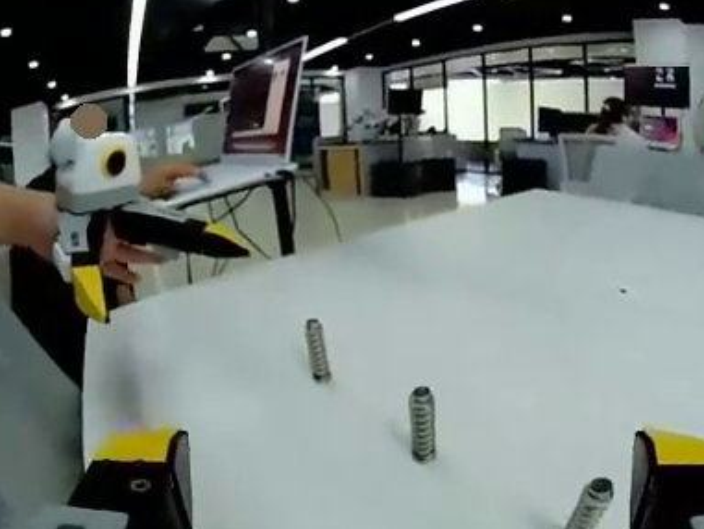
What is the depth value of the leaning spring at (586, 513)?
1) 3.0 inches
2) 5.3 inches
2)
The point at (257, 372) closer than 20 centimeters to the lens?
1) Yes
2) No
2)
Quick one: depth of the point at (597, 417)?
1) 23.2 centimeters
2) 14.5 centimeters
1)
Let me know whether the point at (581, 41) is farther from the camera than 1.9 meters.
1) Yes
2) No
1)
